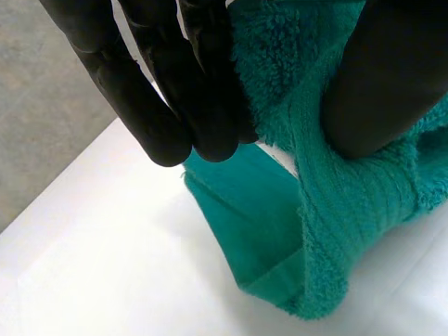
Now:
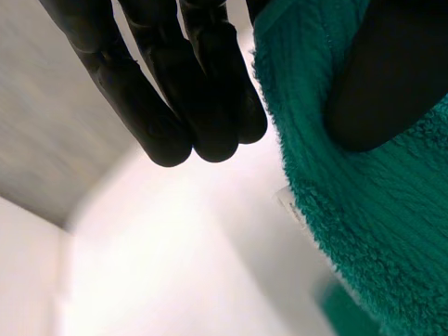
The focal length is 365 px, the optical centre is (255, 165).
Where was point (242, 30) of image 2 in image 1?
hidden
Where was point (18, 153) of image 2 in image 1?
out of view
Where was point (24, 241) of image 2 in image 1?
out of view
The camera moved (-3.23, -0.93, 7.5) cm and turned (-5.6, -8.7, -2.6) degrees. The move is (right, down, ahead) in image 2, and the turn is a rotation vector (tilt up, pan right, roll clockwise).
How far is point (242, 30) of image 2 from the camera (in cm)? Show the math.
Same point in image 1: hidden, so can't triangulate
Depth by eye ≈ 55.2 cm
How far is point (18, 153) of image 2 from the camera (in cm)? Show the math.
Same point in image 1: out of view, so can't triangulate
Depth by eye ≈ 51.7 cm
